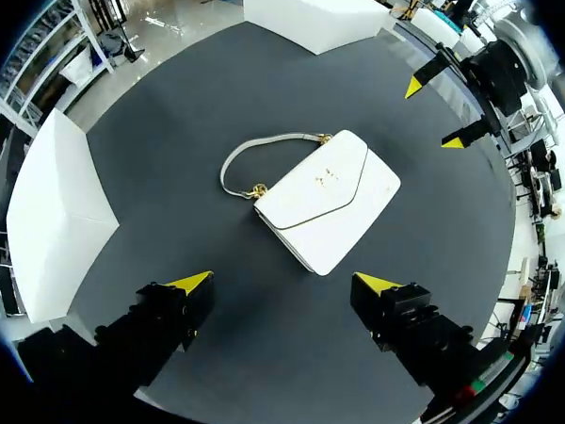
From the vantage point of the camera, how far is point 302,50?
39.7cm

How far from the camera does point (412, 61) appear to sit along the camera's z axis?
0.47 meters

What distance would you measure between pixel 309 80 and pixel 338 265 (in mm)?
388

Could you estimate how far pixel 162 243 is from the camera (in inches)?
11.33

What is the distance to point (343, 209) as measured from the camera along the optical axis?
0.869 feet

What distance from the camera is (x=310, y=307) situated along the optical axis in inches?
11.57

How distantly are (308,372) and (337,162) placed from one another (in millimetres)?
364

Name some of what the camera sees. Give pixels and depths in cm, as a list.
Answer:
- bag [327, 200]: 26.4 cm

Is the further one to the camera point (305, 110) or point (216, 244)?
point (305, 110)

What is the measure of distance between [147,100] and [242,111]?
24.8cm

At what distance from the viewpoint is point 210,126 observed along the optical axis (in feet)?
1.09

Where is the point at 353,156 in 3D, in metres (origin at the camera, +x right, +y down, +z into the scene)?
(0.109, -0.084, 0.284)

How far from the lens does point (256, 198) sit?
316 millimetres

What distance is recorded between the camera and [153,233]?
0.29 meters

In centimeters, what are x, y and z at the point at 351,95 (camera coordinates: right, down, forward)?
(15.8, -26.4, 37.9)

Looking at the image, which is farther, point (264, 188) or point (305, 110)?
point (305, 110)

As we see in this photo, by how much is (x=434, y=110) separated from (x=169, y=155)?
71.3 cm

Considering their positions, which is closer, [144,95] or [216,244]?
[216,244]
